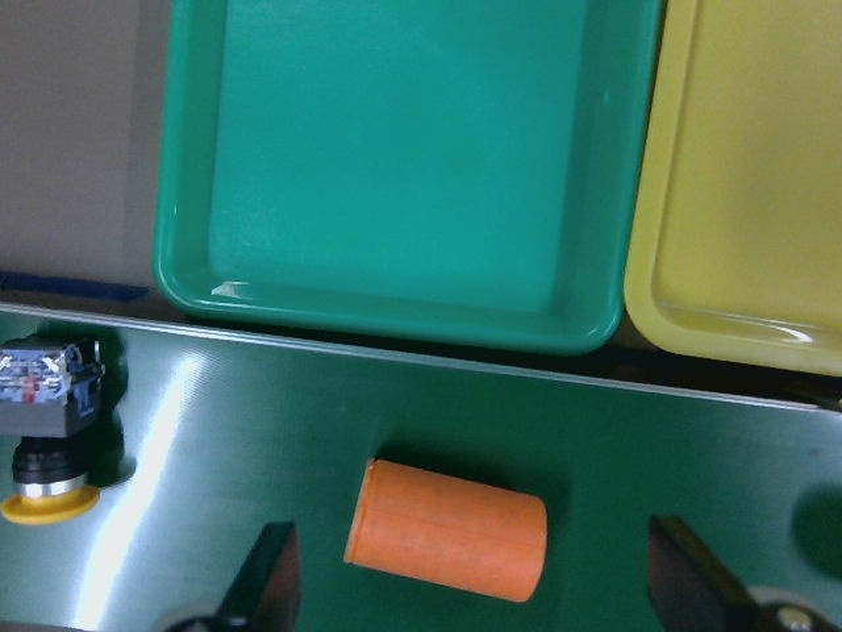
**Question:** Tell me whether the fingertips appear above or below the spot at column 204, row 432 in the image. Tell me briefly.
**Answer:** In the image, the fingertips are below the spot at column 204, row 432.

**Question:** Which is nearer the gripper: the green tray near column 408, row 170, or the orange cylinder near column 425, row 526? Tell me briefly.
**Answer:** It's the orange cylinder.

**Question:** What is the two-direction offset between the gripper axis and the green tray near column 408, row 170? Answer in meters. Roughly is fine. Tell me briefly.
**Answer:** Move 0.02 meters to the left and 0.12 meters up.

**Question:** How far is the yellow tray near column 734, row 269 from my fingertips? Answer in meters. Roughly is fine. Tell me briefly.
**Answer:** Something like 0.27 meters.

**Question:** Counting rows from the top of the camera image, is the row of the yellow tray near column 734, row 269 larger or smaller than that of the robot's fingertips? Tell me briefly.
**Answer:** The row number is smaller for the yellow tray near column 734, row 269.

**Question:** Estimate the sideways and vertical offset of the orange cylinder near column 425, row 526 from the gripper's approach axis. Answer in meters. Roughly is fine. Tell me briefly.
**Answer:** You'd move 0.01 meters to the left and 0.04 meters down.

